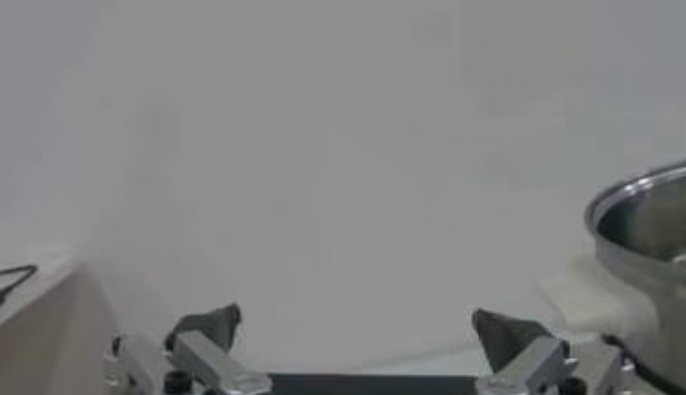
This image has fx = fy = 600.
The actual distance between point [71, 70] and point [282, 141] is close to 10.0 inches.
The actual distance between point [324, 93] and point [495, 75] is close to 7.5 inches.
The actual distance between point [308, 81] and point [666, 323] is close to 17.8 inches.
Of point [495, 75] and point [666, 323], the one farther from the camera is point [495, 75].
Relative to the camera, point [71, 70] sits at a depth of 26.4 inches.
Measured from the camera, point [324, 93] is 26.1 inches away.
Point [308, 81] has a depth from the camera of 26.0 inches.
